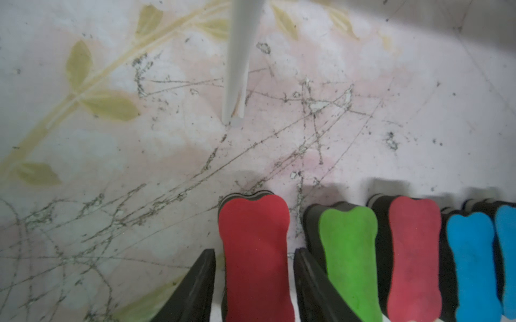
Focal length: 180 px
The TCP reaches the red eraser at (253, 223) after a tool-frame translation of 0 centimetres to the left, 2 centimetres up and 1 centimetre forward.
